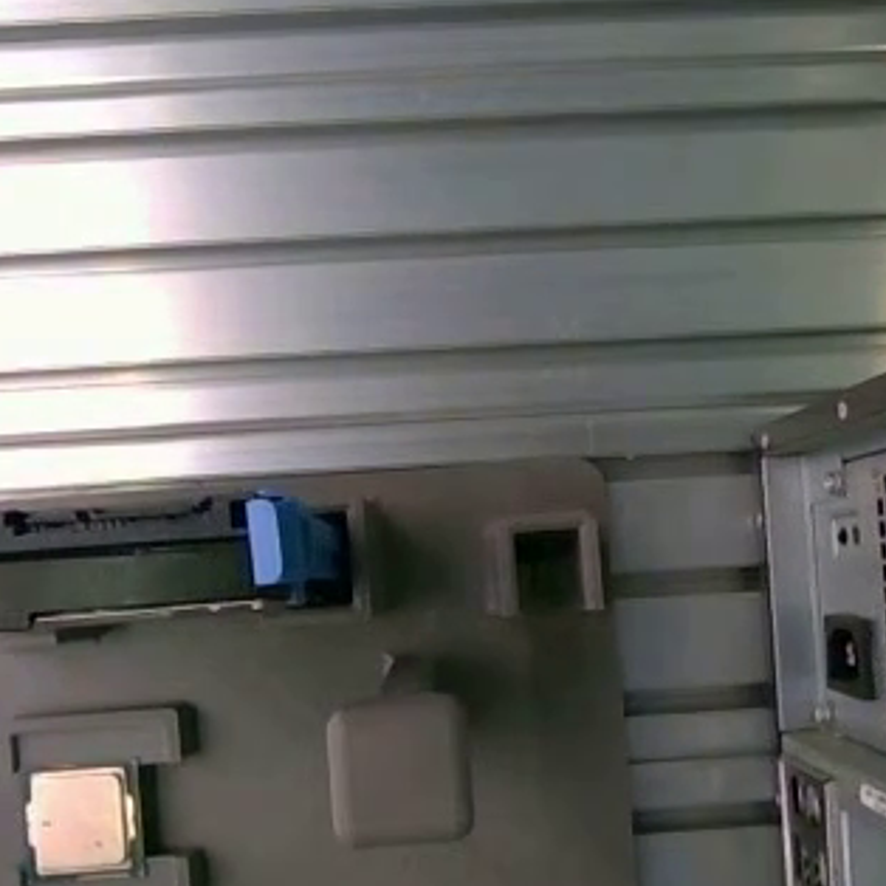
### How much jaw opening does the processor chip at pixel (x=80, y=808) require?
Around 33 mm across.

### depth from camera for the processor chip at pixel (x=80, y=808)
349 mm or so.

